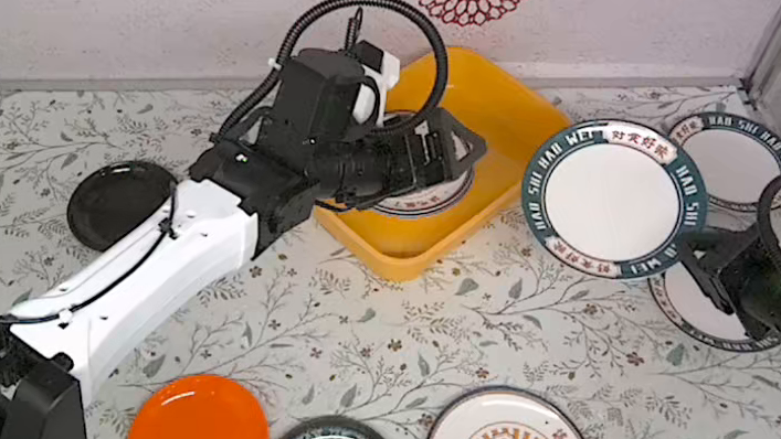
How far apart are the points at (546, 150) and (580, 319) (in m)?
0.25
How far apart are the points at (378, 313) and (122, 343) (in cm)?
52.3
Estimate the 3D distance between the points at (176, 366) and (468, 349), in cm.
34.4
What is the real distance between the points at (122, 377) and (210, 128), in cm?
39.3
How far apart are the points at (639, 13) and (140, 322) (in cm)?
94.8
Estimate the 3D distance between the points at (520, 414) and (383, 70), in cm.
42.0
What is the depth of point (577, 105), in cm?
122.4
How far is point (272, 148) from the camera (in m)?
0.66
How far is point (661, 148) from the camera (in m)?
0.86
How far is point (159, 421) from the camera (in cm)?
90.0
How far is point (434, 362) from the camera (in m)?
0.96
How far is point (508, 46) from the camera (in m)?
1.26
